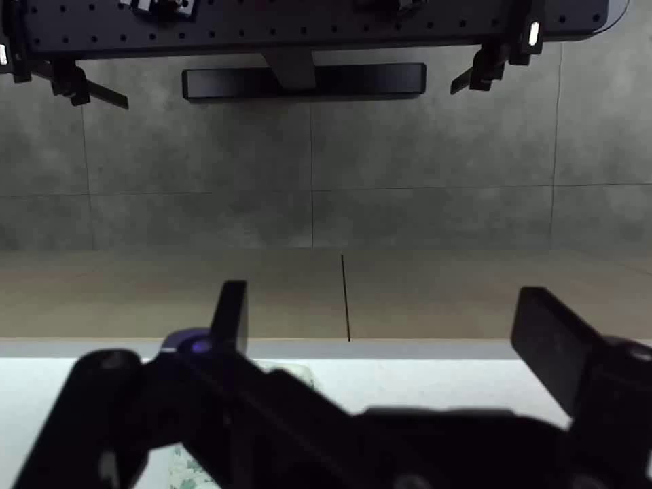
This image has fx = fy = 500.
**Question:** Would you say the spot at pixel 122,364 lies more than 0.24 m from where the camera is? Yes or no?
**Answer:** No.

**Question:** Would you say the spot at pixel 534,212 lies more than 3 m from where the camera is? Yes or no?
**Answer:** No.

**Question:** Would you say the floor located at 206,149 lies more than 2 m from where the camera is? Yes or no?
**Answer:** No.

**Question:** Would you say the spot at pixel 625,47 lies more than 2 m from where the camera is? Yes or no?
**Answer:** No.

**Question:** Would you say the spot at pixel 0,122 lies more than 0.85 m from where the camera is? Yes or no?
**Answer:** Yes.

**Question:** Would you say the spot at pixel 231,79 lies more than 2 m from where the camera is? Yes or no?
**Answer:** No.

